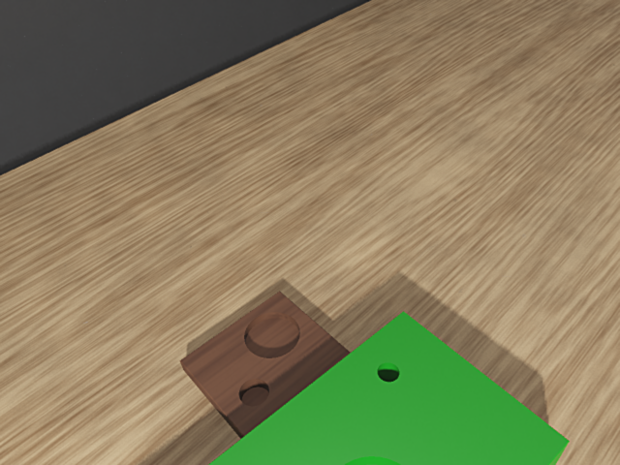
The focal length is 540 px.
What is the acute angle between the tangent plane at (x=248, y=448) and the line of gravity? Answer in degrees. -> 90°.
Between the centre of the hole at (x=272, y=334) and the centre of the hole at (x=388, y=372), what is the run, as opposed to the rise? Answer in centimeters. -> 8 centimetres.
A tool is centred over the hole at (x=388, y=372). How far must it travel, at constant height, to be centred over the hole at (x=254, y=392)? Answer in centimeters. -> 7 centimetres.
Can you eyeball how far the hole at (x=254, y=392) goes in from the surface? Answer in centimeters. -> 1 centimetre.
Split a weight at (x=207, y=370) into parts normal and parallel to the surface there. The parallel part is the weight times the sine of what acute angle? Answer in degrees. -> 0°.
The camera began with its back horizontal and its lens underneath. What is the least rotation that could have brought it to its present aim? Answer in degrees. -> 47°.
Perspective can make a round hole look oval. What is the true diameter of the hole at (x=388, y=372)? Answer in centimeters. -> 1 centimetre.
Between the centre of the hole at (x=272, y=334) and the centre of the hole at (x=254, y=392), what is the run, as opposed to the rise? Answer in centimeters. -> 4 centimetres.
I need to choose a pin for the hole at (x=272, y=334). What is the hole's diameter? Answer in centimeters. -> 3 centimetres.
